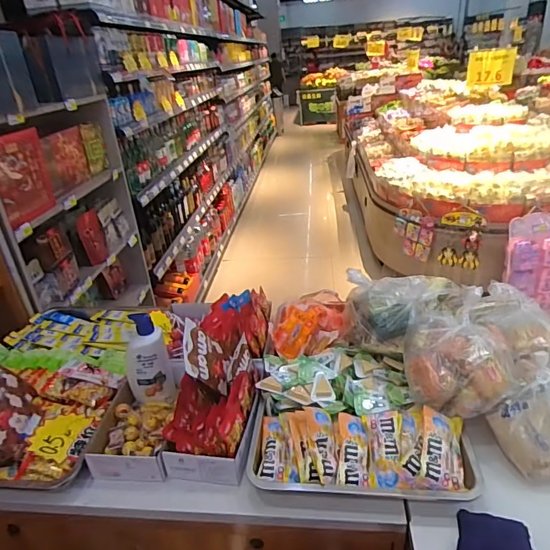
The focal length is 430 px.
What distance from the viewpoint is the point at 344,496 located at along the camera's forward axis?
728 mm

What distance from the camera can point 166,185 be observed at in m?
2.374

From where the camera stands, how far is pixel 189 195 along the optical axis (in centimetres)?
278.0

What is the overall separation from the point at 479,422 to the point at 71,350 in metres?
0.942

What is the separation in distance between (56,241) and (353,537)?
3.996ft

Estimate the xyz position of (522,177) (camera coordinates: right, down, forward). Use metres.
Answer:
(1.412, -0.558, 2.434)

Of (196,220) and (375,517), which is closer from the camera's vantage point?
(375,517)

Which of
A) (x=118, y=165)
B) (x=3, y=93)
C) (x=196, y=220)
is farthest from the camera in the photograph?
(x=196, y=220)

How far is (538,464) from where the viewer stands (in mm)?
719

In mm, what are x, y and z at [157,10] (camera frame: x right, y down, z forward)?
(-645, -1451, 2340)

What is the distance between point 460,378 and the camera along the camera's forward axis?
0.781 meters

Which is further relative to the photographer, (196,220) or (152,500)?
(196,220)

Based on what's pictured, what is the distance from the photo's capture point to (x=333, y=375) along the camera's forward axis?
0.900 m

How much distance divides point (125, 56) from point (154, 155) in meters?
0.498

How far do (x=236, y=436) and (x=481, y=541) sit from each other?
1.362ft

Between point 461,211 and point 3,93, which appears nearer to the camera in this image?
point 3,93

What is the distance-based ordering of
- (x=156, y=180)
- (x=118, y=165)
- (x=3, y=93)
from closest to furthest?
(x=3, y=93) < (x=118, y=165) < (x=156, y=180)

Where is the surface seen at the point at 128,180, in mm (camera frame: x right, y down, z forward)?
(-656, -422, 1909)

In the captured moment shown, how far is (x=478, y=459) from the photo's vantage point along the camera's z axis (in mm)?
779

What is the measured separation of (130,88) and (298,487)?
2.161 metres

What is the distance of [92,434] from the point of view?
845mm

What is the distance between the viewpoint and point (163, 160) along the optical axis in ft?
7.769

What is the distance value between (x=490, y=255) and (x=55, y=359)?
2305mm
